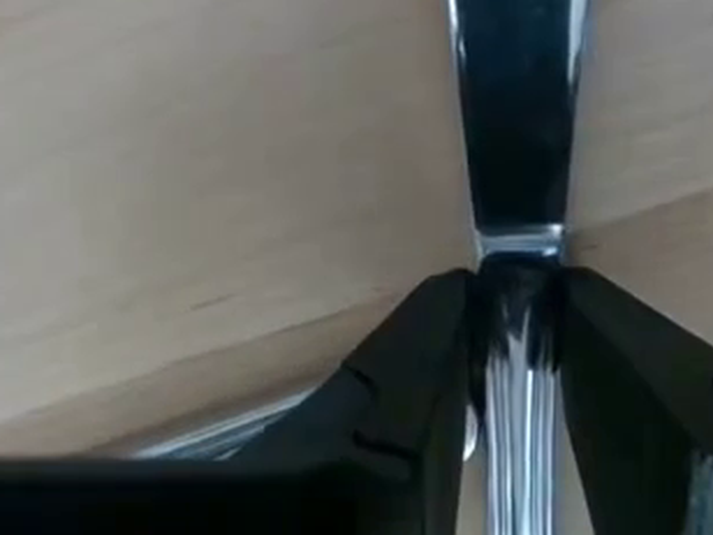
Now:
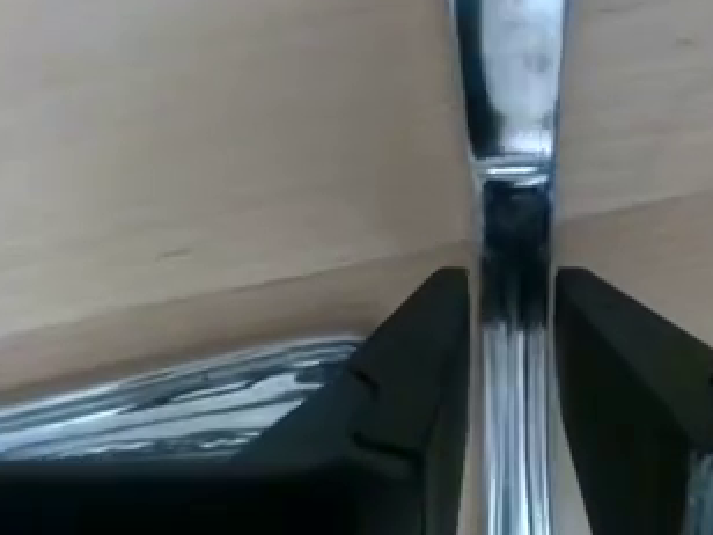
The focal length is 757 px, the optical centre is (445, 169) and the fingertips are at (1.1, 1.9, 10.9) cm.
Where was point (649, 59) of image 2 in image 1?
[682, 35]
